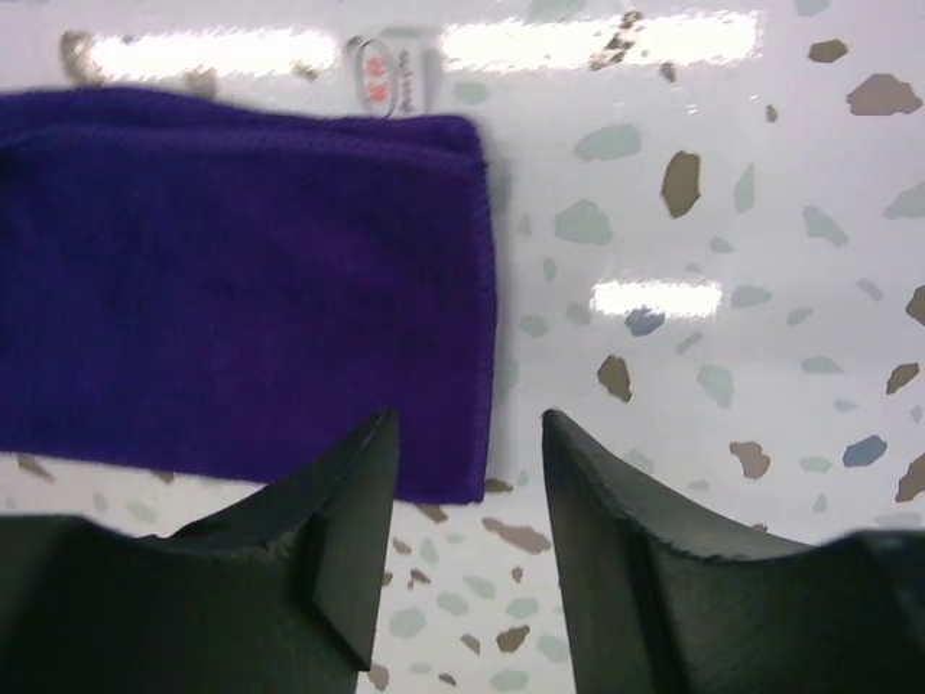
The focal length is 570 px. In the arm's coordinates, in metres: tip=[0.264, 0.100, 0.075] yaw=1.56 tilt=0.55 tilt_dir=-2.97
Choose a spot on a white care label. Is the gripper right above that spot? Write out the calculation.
White care label: pixel (393, 64)
Where the gripper would land: (488, 351)
Offset right in the image ≈ -0.032 m
Offset up in the image ≈ 0.094 m
Image right, in the arm's axes = (cos(yaw), sin(yaw)) = (cos(1.56), sin(1.56)) = (0.011, 1.000)
Image up, in the arm's axes = (-sin(yaw), cos(yaw)) = (-1.000, 0.011)
Move = offset right · image right + offset up · image up = -0.032 · (0.011, 1.000) + 0.094 · (-1.000, 0.011) = (-0.094, -0.031) m
Goal = tip + move = (0.264, 0.100) + (-0.094, -0.031) = (0.170, 0.069) m
Length of the move = √((-0.094)² + (-0.031)²) = 0.099 m
Lined up (within 0.02 m)? 0.099 ≥ 0.02, so no
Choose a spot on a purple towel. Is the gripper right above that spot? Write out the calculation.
Purple towel: pixel (233, 282)
Where the gripper would land: (488, 351)
Offset right in the image ≈ -0.094 m
Offset up in the image ≈ 0.023 m
Image right, in the arm's axes = (cos(yaw), sin(yaw)) = (cos(1.56), sin(1.56)) = (0.011, 1.000)
Image up, in the arm's axes = (-sin(yaw), cos(yaw)) = (-1.000, 0.011)
Move = offset right · image right + offset up · image up = -0.094 · (0.011, 1.000) + 0.023 · (-1.000, 0.011) = (-0.024, -0.094) m
Goal = tip + move = (0.264, 0.100) + (-0.024, -0.094) = (0.240, 0.006) m
Length of the move = √((-0.024)² + (-0.094)²) = 0.097 m
Lined up (within 0.02 m)? 0.097 ≥ 0.02, so no
